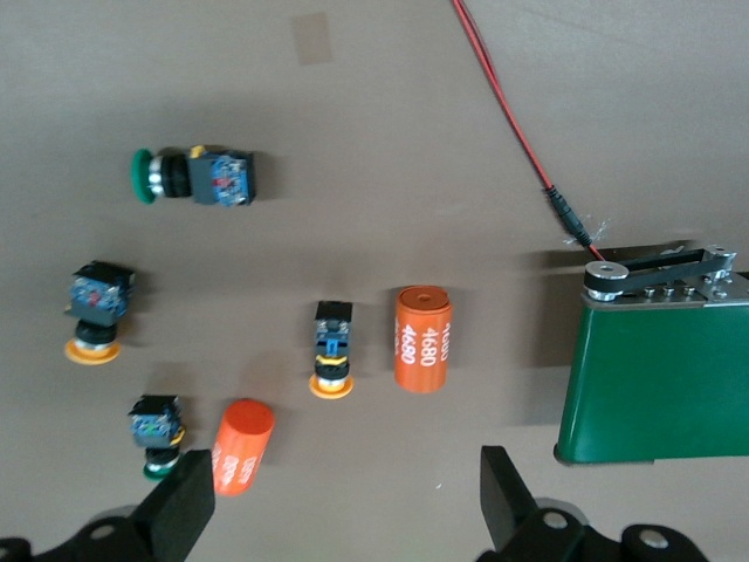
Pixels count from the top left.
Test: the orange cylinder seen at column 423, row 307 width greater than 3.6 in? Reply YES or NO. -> NO
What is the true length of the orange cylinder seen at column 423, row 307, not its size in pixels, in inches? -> It's 3.5 in long.
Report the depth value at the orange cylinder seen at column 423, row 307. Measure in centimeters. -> Somewhere near 35.2 cm.
